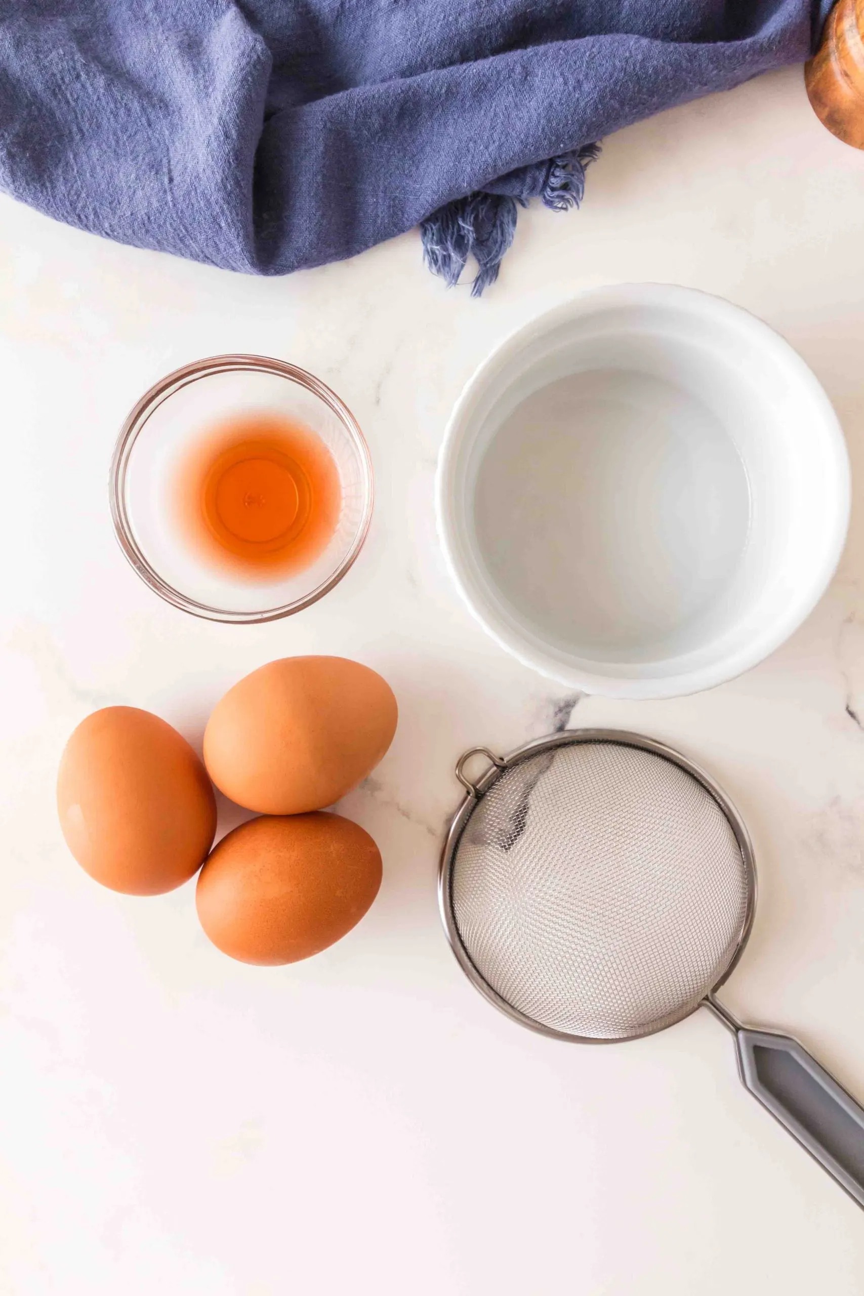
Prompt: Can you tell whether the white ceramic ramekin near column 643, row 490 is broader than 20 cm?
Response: no

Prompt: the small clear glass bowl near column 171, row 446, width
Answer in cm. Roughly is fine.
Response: 8 cm

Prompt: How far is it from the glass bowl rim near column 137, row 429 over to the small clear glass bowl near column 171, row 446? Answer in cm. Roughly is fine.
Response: 1 cm

